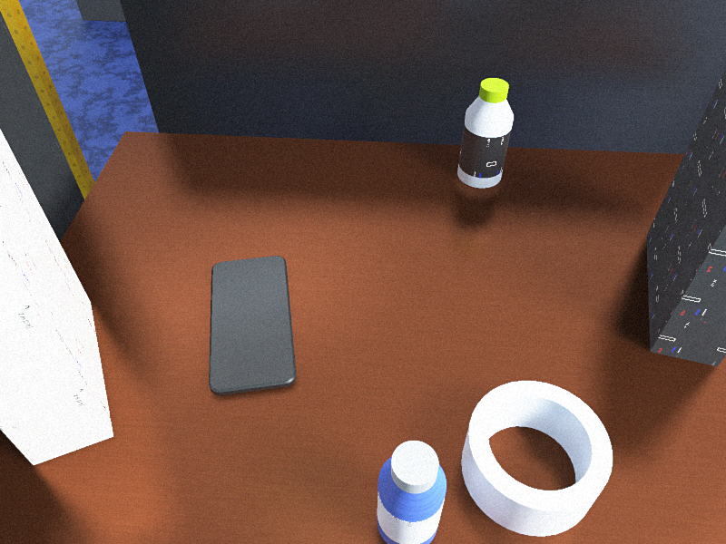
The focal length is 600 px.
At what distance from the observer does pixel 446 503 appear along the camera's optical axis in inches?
18.33

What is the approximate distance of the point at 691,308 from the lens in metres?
0.509

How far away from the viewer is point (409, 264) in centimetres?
63.8

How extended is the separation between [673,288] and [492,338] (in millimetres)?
163

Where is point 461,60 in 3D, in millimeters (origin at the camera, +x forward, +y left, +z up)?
(822, -134, 288)

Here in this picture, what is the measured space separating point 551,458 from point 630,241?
0.941 ft

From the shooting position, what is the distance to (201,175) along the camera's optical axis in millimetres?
741

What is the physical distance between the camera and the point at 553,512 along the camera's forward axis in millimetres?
416

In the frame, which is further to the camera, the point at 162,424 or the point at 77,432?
the point at 162,424

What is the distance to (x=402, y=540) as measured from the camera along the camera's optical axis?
42.6 centimetres

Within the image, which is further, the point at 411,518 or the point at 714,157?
the point at 714,157

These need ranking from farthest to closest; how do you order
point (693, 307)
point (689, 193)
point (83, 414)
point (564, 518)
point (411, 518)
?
point (689, 193) > point (693, 307) > point (83, 414) > point (564, 518) > point (411, 518)

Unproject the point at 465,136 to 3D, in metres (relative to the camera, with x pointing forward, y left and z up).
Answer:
(0.692, -0.117, 0.155)

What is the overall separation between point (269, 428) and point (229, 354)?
0.082 meters

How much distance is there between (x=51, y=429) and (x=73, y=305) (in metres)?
0.106

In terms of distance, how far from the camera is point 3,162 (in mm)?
429

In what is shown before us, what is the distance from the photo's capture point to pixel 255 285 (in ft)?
1.995

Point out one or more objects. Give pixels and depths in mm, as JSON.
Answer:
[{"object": "bottle", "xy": [485, 135], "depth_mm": 669}, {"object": "phone", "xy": [250, 326], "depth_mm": 572}]
